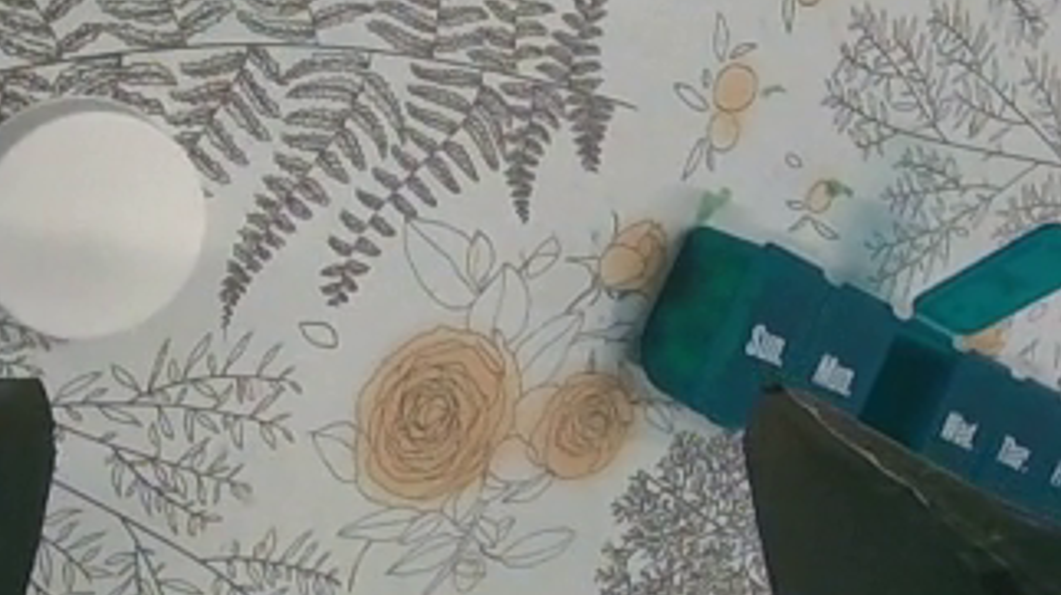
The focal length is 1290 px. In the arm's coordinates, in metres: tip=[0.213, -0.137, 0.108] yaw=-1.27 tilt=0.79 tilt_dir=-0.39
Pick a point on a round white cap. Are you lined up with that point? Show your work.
Round white cap: at (83, 215)
Going straight down, the gripper lands at: (140, 249)
Error right in the image ≈ -0.009 m
Error up in the image ≈ 0.007 m
Image right, in the arm's axes = (cos(yaw), sin(yaw)) = (cos(-1.27), sin(-1.27)) = (0.296, -0.955)
Image up, in the arm's axes = (-sin(yaw), cos(yaw)) = (0.955, 0.296)
Move = error right × image right + error up × image up = -0.009 × (0.296, -0.955) + 0.007 × (0.955, 0.296) = (0.004, 0.011) m
New position = tip + move = (0.213, -0.137) + (0.004, 0.011) = (0.217, -0.126) m
Length of the move = √(0.004² + 0.011²) = 0.012 m
Lined up (within 0.02 m)? 0.012 < 0.02, so yes
